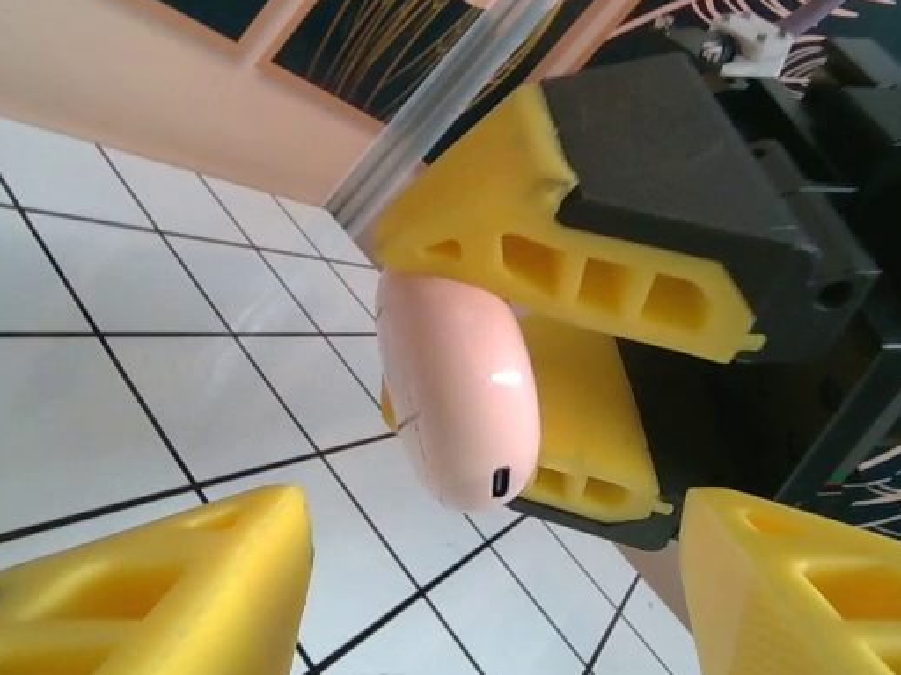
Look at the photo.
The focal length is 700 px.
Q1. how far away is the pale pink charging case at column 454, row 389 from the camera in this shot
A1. 11.1 cm

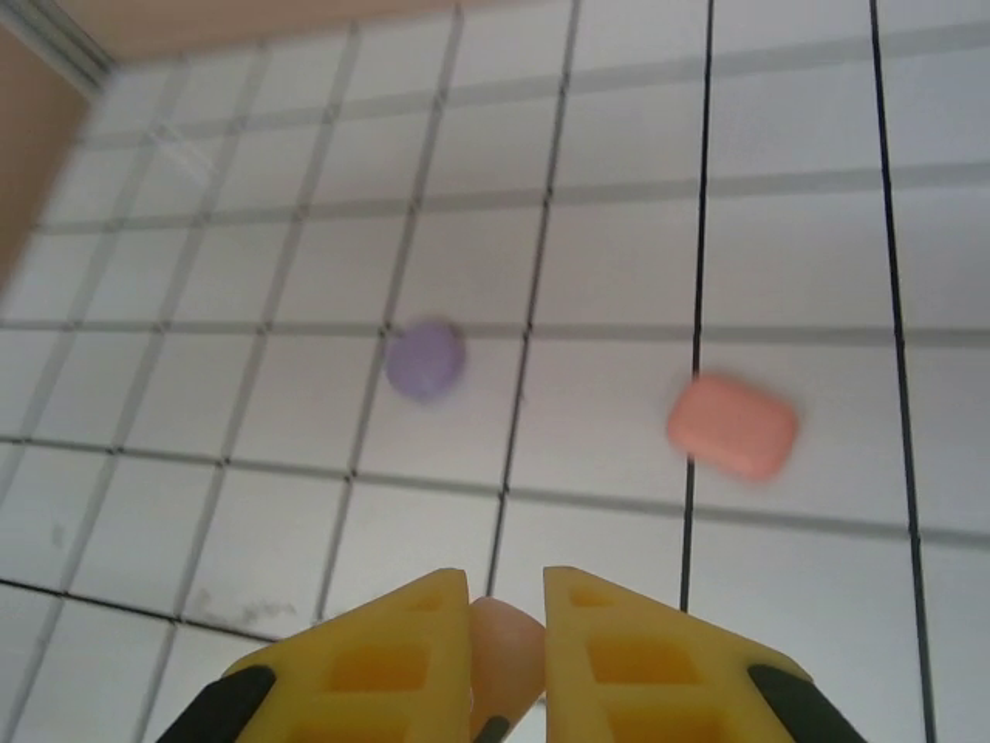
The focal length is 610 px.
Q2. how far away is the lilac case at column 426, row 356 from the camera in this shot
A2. 37.4 cm

